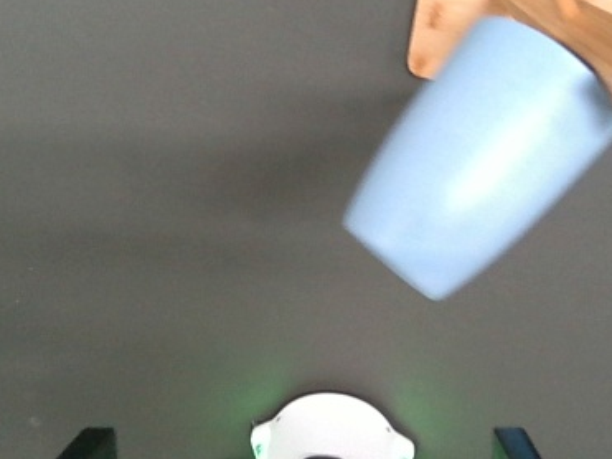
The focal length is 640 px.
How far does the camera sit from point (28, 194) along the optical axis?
657 mm

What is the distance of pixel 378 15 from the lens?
1.767 feet

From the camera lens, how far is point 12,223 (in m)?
0.676

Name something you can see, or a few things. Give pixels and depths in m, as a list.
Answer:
- cup [485, 159]: 0.241 m

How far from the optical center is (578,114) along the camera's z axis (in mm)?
241

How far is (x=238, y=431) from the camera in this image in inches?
29.94

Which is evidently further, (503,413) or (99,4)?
(503,413)

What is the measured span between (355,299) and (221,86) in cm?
25.2

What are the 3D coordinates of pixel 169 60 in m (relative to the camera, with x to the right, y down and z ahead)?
(-0.123, -0.152, 0.579)

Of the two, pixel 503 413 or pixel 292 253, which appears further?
pixel 503 413

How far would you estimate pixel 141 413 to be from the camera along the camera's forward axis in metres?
0.767

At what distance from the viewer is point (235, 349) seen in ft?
2.325

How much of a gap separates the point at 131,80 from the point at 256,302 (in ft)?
0.840

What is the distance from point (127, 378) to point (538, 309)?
464 mm

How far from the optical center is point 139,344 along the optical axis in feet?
2.372

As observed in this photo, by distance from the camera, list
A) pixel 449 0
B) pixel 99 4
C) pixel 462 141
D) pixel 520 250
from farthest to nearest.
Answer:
1. pixel 520 250
2. pixel 99 4
3. pixel 449 0
4. pixel 462 141

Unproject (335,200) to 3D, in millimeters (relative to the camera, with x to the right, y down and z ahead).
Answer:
(29, -28, 618)

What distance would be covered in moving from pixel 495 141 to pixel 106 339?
0.589m
